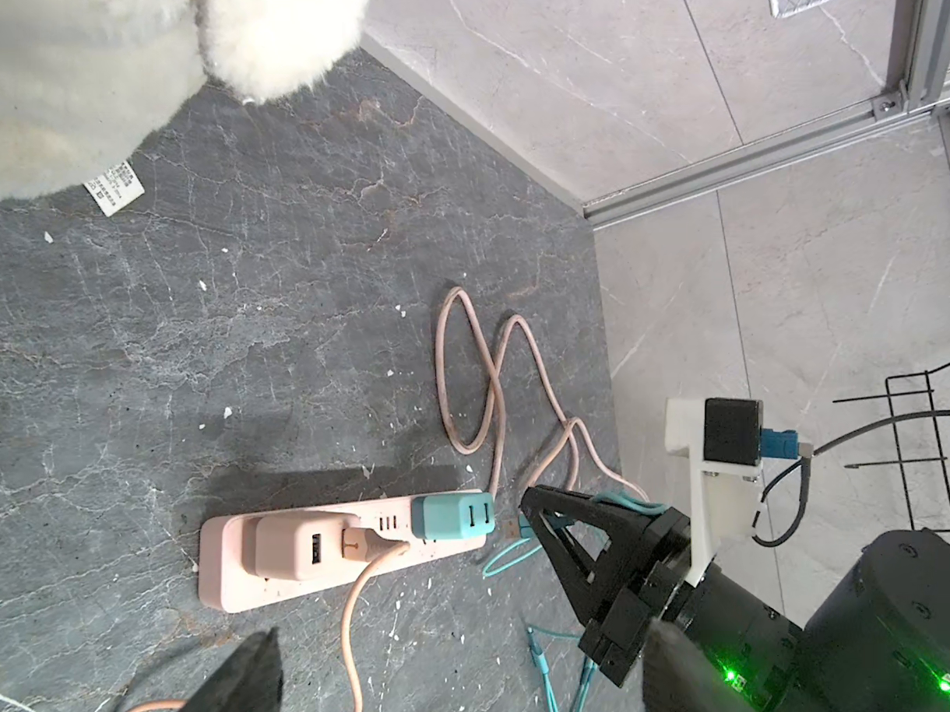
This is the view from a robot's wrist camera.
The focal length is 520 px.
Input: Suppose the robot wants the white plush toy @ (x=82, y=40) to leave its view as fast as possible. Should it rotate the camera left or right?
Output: right
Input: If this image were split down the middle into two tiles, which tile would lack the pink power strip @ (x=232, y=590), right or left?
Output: right
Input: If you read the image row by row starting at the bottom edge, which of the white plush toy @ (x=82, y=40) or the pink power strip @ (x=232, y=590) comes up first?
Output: the pink power strip
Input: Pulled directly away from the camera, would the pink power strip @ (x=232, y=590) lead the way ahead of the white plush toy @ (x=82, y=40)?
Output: yes
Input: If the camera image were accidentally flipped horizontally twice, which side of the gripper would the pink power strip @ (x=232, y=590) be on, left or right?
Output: left
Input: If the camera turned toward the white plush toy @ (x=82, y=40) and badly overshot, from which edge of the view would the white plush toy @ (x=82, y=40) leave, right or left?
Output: right
